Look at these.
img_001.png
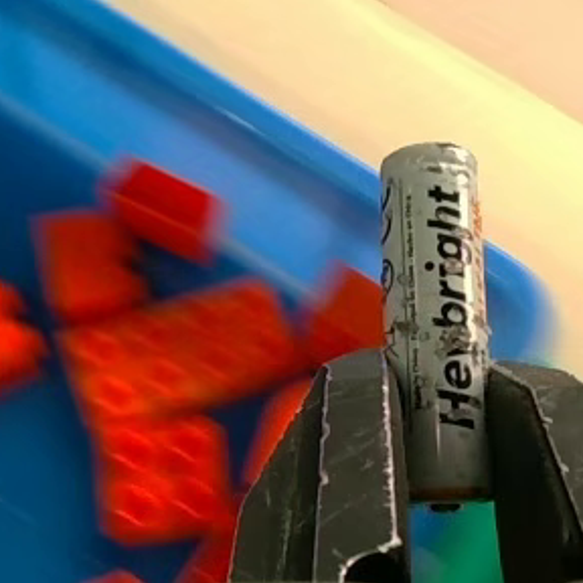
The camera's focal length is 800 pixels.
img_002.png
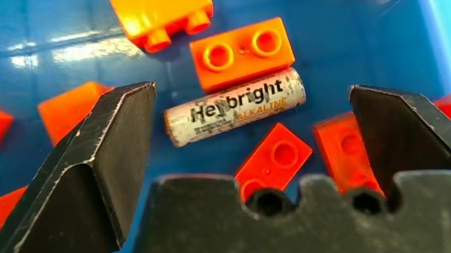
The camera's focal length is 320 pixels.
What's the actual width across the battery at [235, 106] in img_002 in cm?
Width-wise, the battery at [235, 106] in img_002 comes in at 1.4 cm.
